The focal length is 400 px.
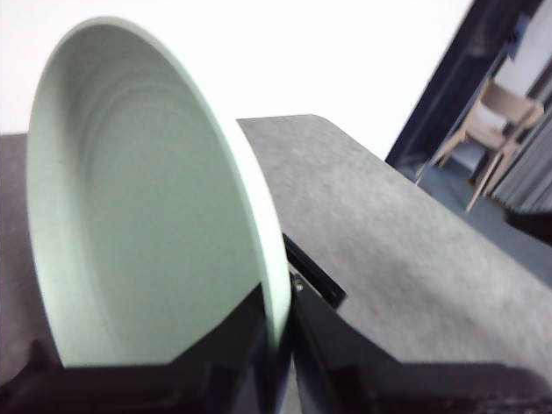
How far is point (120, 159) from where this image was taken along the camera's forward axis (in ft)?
0.63

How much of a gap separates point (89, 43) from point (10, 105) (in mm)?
553

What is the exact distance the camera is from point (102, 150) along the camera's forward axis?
202 mm

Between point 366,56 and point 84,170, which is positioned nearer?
point 84,170

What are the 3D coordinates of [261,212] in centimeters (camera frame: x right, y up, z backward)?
(-0.4, -0.1, -10.1)

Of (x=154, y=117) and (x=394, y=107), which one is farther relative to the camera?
(x=394, y=107)

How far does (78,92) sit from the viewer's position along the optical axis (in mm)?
191

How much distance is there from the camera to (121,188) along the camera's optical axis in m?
0.20

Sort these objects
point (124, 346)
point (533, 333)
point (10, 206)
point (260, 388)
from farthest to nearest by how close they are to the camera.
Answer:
point (533, 333) > point (10, 206) > point (124, 346) > point (260, 388)

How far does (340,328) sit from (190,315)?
0.10 metres

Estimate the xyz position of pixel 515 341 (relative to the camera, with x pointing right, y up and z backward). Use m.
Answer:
(0.400, -0.226, -0.662)

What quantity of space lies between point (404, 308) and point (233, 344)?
59.6cm

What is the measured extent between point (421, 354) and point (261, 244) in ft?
1.79

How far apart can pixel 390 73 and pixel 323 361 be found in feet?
4.49

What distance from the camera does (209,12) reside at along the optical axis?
0.72 m

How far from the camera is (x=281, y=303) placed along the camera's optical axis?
0.343ft

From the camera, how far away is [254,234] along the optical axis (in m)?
0.10

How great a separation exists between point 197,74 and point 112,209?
12.0 cm

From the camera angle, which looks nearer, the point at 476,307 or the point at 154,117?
the point at 154,117

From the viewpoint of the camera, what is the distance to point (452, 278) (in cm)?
74.2

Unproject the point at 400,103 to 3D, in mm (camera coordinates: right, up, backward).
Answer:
(471, 391, -1504)

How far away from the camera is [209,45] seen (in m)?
0.77

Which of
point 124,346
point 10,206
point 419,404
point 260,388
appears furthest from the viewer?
point 10,206
